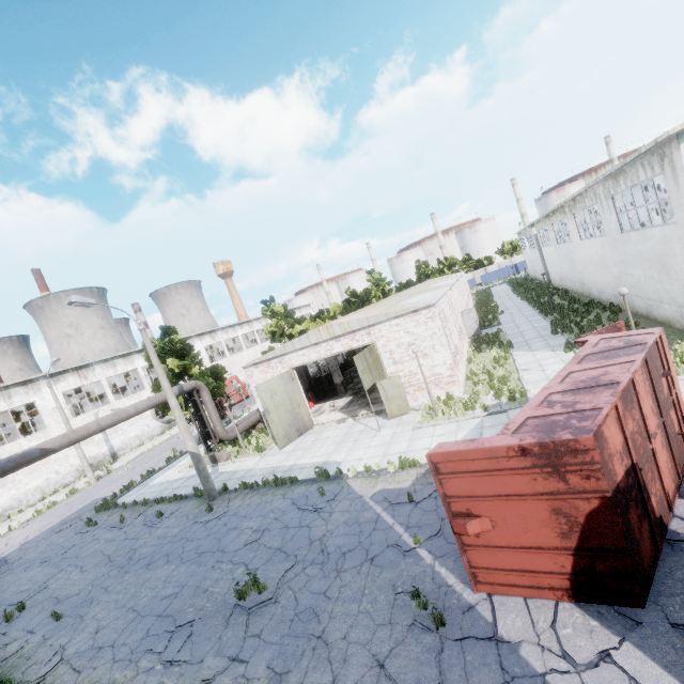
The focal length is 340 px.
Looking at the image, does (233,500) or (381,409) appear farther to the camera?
(381,409)

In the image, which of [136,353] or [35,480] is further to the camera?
[136,353]

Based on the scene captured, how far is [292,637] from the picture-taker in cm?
744

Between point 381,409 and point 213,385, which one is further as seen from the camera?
point 213,385

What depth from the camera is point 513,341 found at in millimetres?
24047

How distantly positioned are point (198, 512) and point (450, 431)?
11572 millimetres

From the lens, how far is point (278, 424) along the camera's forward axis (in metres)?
19.5

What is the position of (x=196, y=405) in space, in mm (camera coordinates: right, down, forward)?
(-9271, 4041, 21734)

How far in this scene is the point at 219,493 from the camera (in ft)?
54.4

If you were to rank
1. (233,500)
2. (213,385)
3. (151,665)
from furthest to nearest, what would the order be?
(213,385) → (233,500) → (151,665)

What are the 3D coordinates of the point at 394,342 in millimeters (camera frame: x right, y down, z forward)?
(2816, 28, 18203)

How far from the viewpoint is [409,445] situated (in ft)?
47.0

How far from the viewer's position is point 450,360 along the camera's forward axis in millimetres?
17359

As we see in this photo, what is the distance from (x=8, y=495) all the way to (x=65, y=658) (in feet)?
82.4

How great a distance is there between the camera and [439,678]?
570cm

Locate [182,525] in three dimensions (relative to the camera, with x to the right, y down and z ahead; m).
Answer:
(-6.85, 7.85, 14.66)

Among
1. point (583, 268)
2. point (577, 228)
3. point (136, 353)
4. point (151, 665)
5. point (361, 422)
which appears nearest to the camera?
point (151, 665)

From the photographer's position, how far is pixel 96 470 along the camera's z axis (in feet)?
105

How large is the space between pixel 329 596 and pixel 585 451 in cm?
660

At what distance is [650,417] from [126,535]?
64.8ft

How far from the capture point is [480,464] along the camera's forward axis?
6.19 m

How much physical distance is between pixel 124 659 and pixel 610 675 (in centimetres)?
1044

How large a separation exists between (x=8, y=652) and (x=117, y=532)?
19.8ft
